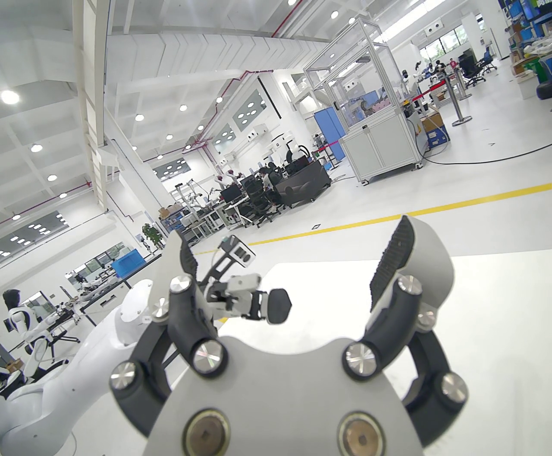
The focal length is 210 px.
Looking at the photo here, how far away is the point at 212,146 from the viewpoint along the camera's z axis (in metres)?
6.239

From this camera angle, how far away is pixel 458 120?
11.574 feet

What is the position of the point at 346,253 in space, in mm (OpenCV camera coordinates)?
(598, 331, 1925)

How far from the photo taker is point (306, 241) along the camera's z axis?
103.64 inches

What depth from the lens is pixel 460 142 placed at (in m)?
2.758

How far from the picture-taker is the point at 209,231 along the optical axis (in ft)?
19.088

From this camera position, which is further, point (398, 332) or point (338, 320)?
point (338, 320)

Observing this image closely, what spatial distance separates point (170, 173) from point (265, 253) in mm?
4462

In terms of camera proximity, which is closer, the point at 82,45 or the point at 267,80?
the point at 82,45

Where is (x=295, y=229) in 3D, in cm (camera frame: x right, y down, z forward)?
(22.2, 17.8, 324.7)

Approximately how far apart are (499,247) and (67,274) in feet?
25.032

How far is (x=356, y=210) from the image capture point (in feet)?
8.769

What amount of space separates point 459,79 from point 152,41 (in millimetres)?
6485

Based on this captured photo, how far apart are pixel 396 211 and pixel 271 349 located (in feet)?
6.807

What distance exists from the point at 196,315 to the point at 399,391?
36.5cm

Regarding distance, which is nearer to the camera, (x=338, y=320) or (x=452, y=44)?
(x=338, y=320)

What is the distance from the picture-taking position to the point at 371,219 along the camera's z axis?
2244 mm

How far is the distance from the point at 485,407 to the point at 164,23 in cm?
479.1

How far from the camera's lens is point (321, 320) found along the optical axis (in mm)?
491

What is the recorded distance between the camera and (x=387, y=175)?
3.166 meters

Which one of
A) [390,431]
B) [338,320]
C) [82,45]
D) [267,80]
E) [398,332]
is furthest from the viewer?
[267,80]

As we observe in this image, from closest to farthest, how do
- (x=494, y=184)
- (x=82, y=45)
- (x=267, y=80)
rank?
(x=494, y=184) → (x=82, y=45) → (x=267, y=80)

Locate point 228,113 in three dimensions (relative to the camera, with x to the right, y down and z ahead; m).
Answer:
(-1.603, -3.121, 6.112)
